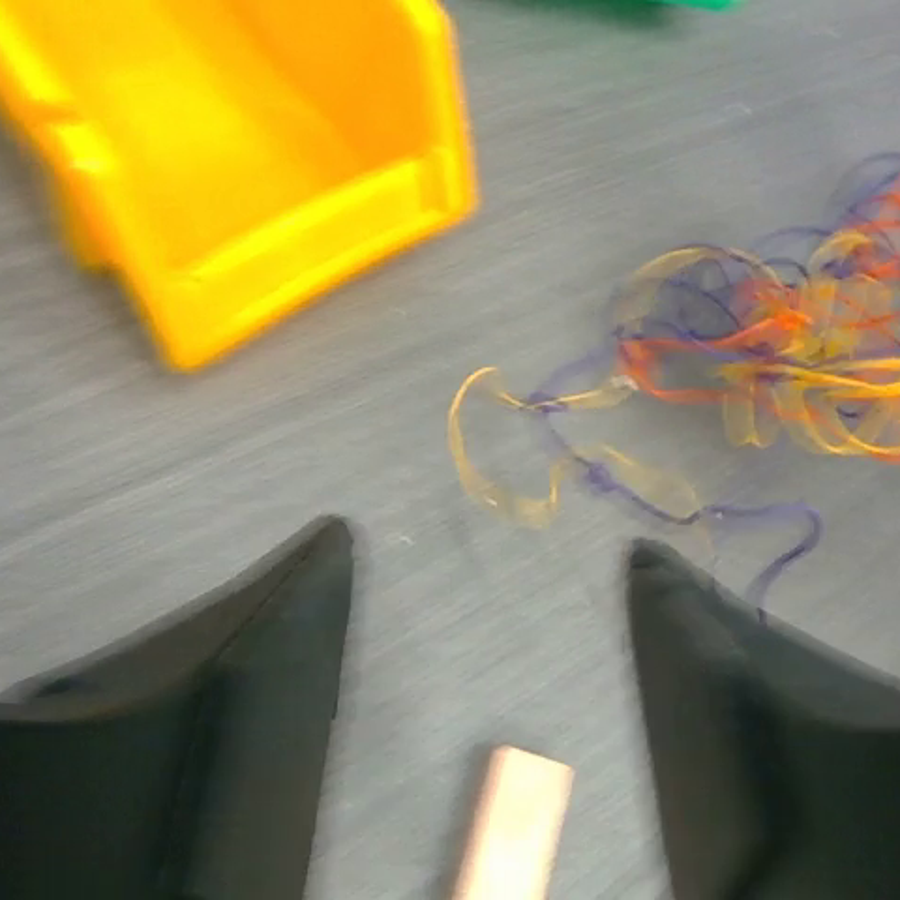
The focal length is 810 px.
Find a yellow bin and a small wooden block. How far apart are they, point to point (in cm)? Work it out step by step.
Yellow bin: pixel (242, 126), depth ≈ 30.0 cm
Small wooden block: pixel (512, 844), depth ≈ 24.7 cm
Difference across the image ≈ 26.1 cm
Depth difference = 30.0 − 24.7 = 5.3 cm
Straight-line distance = √(difference across the image² + depth difference²) = √(26.1² + 5.3²) = 26.6 cm
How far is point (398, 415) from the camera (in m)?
0.290
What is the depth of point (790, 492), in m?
0.341
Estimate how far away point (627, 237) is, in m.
0.351
